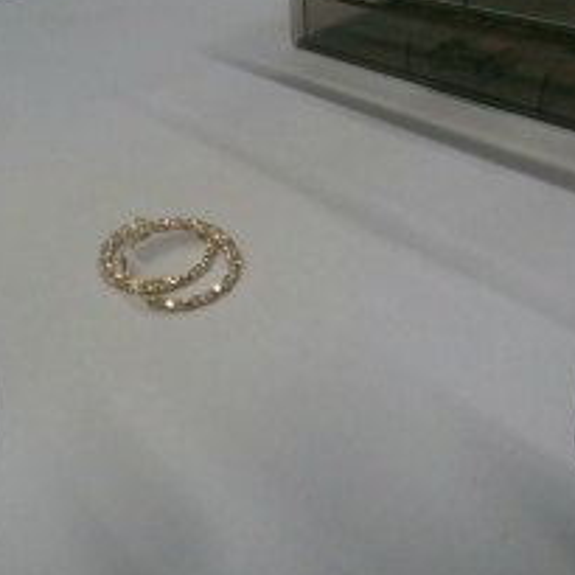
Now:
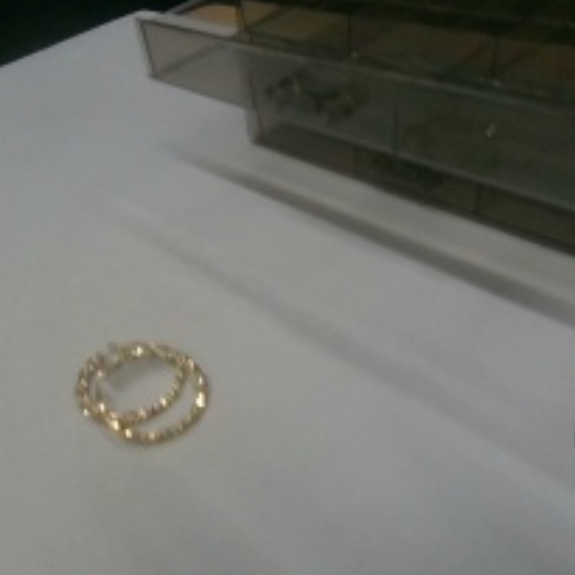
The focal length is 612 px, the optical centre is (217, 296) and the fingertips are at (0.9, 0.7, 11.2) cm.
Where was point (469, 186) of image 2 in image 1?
[534, 84]
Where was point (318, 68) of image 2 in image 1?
out of view
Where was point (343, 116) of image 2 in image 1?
out of view
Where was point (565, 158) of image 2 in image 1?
out of view
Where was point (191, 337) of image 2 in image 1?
[224, 214]
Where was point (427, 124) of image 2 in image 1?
out of view
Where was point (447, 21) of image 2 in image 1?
out of view
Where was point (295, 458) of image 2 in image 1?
[334, 328]
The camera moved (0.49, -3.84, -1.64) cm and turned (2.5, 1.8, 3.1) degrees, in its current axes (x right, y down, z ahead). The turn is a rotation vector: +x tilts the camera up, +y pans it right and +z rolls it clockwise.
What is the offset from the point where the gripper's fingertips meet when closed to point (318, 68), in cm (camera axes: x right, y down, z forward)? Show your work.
In image 1: out of view, so can't triangulate
Depth by eye ≈ 22.3 cm
Right of the camera = (x − centre x) × depth ÷ focal length = (318 − 217) × 22.3 ÷ 612 = 3.7 cm
Down from the camera = (y − centre y) × depth ÷ focal length = (68 − 296) × 22.3 ÷ 612 = -8.3 cm
From the fingertips = (right, down, depth) − fingertips = (3.7, -8.3, 22.3) − (0.9, 0.7, 11.2) = (2.8, -9.0, 11.1) cm
Would the fingertips close on that exact spot? no
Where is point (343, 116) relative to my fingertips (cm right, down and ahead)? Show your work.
In image 1: out of view, so can't triangulate
Depth by eye ≈ 22.3 cm
Right of the camera = (x − centre x) × depth ÷ focal length = (343 − 217) × 22.3 ÷ 612 = 4.6 cm
Down from the camera = (y − centre y) × depth ÷ focal length = (116 − 296) × 22.3 ÷ 612 = -6.6 cm
From the fingertips = (right, down, depth) − fingertips = (4.6, -6.6, 22.3) − (0.9, 0.7, 11.2) = (3.7, -7.3, 11.1) cm
Would the fingertips close on that exact spot? no
